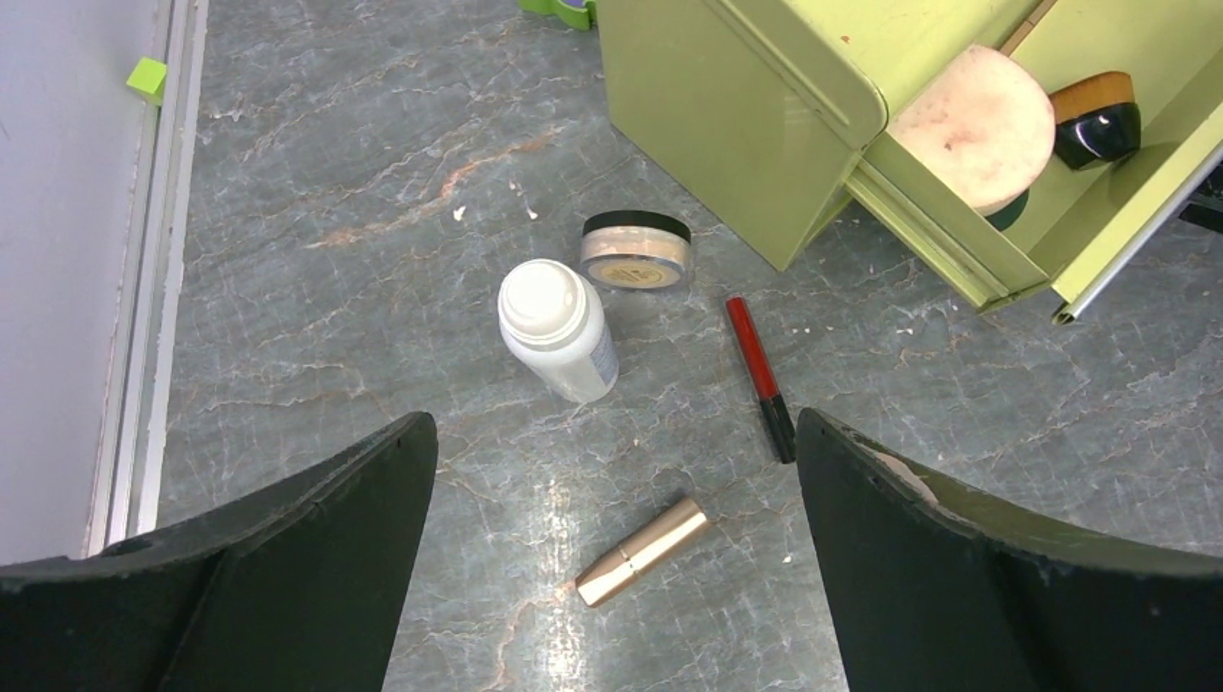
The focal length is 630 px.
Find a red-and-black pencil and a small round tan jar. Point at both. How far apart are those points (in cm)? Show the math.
Red-and-black pencil: at (779, 424), depth ≈ 35.2 cm
Small round tan jar: at (635, 241), depth ≈ 32.6 cm
Gap across the image ≈ 12.9 cm
Depth gap = 35.2 - 32.6 = 2.6 cm
Distance = √(gap across the image² + depth gap²) = √(12.9² + 2.6²) = 13.2 cm
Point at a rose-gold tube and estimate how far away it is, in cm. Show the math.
Location: (681, 522)
Opposite edges: (580, 596), (699, 509)
Span in pixels = √((699 - 580)² + (596 - 509)²) = 147 px
Actual span ≈ 7.9 cm
Depth = focal length · actual span / span in pixels = 630 · 7.9 / 147 = 33.9 cm
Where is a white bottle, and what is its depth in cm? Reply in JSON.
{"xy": [550, 306], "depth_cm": 22.9}
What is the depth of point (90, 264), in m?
0.429
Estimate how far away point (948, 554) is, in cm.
8.1
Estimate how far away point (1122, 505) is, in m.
0.344
